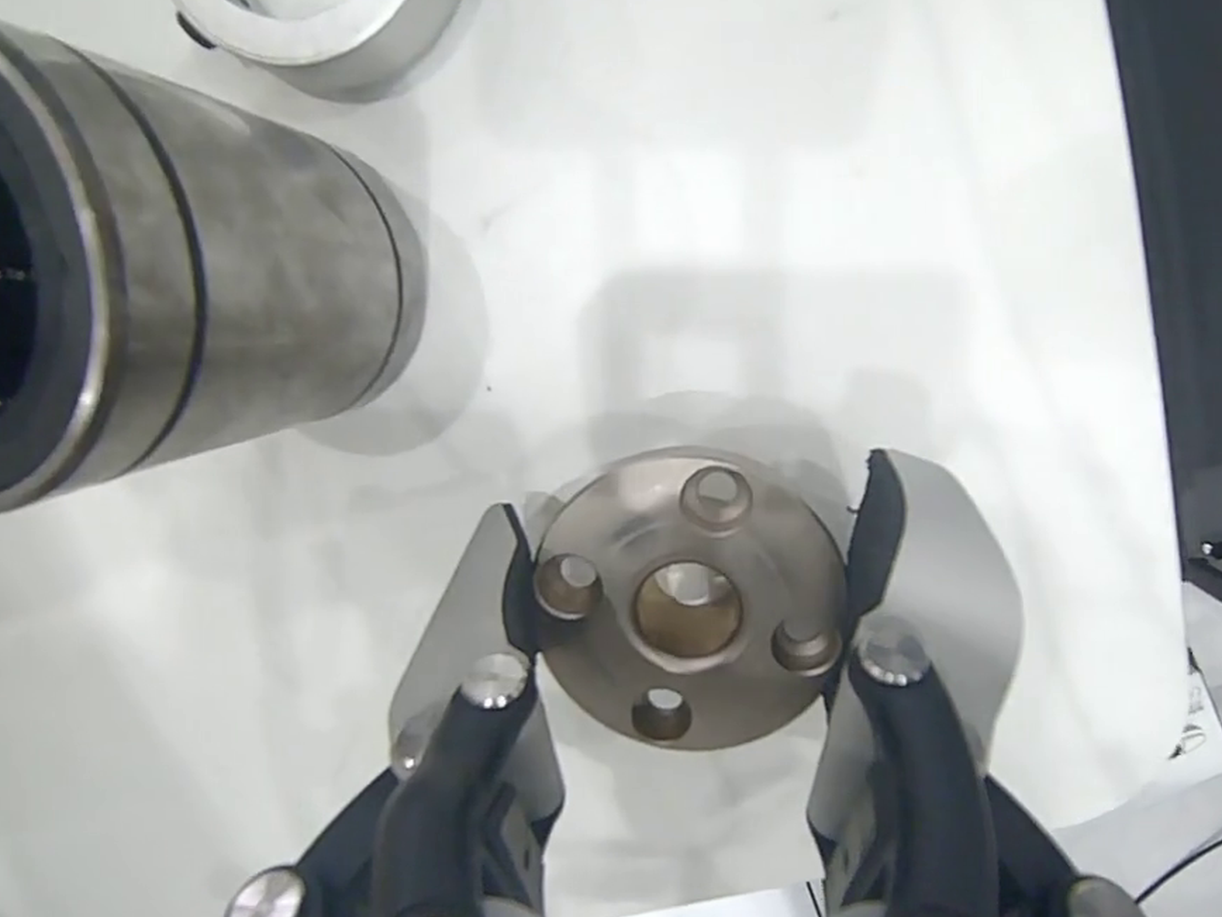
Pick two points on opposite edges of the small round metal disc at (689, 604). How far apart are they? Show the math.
True size ~ 5.3 cm
Endpoints: (689, 447), (689, 750)
Size in the image = 750 - 447 = 303 px
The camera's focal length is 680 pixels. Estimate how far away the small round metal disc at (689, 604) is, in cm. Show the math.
Depth = focal length * true size / size in the image = 680 * 5.3 / 303 = 11.9 cm
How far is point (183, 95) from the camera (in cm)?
8.0
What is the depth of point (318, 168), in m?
0.101
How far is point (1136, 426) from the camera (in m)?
0.124
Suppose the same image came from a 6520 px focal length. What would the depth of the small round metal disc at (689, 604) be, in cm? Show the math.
Depth = focal length * true size / size in the image = 6520 * 5.3 / 303 = 114.0 cm
